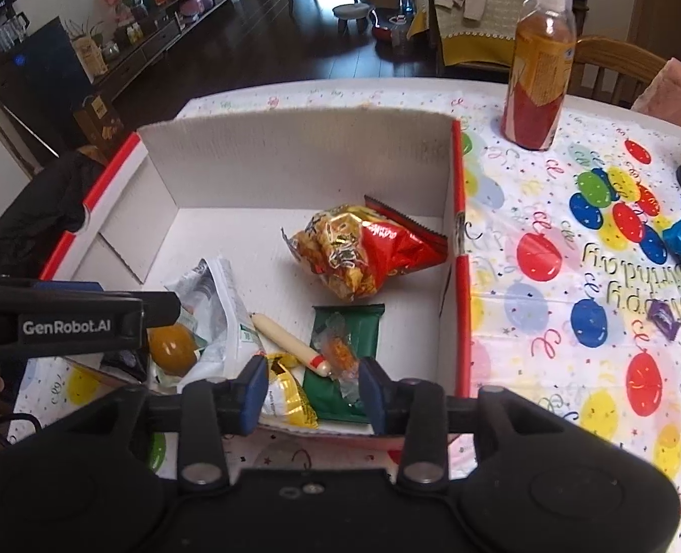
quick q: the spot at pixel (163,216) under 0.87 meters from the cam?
Yep
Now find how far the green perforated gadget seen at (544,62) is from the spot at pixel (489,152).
This photo doesn't show any green perforated gadget.
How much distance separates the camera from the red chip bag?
0.244 meters
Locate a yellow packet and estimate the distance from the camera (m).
(284,395), 0.219 meters
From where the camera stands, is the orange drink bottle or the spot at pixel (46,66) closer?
The orange drink bottle
